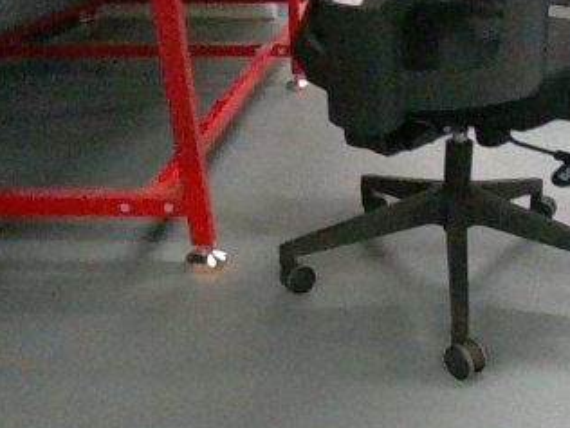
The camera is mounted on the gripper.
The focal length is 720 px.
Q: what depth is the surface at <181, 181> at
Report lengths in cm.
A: 136.5 cm
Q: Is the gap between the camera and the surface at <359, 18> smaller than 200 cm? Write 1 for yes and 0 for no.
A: 1
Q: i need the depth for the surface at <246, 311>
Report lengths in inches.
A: 50.0 in
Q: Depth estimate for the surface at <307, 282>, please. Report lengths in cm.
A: 131.6 cm
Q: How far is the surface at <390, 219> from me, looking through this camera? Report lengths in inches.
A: 50.0 in
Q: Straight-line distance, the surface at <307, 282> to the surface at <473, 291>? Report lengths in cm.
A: 30.3 cm
